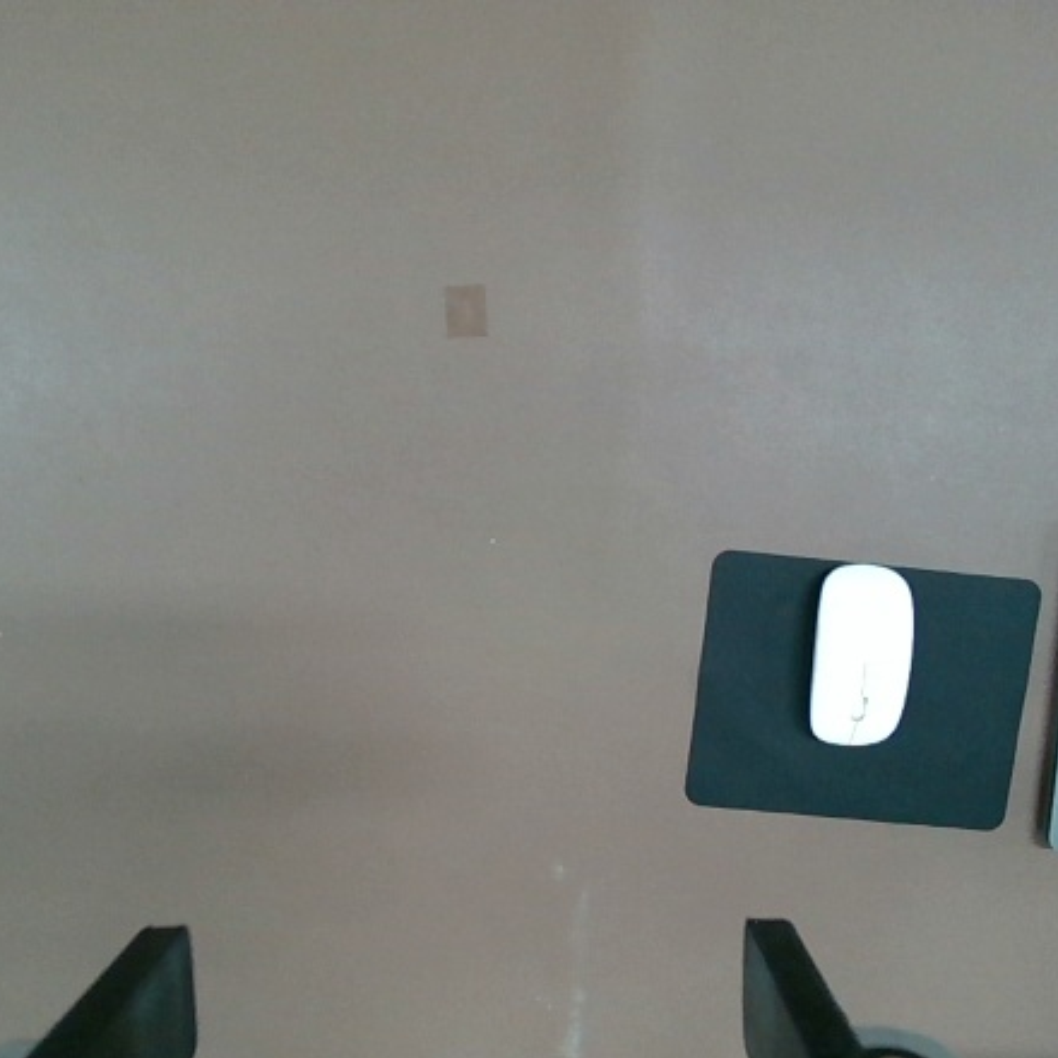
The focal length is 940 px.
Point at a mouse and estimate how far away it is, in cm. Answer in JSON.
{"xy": [864, 643], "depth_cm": 55.7}
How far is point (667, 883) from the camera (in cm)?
59.7
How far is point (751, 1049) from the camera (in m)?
0.14
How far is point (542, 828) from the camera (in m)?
0.59
